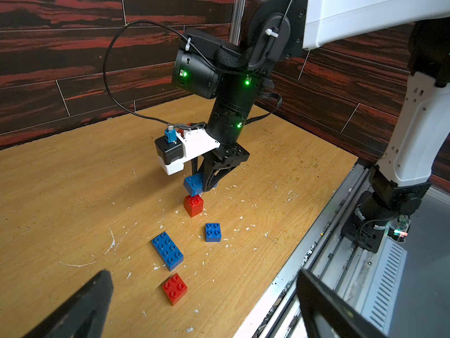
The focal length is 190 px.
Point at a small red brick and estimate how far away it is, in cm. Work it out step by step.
Location: (193, 205)
Opposite edges: (188, 195), (200, 213)
Size in pixels = √((200 − 188)² + (213 − 195)²) = 22 px
Real size ≈ 5.2 cm
Depth = focal length × real size ÷ size in pixels = 190 × 5.2 ÷ 22 = 44.9 cm
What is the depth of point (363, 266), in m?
0.39
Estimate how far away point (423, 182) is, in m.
0.33
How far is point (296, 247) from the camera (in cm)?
41.7
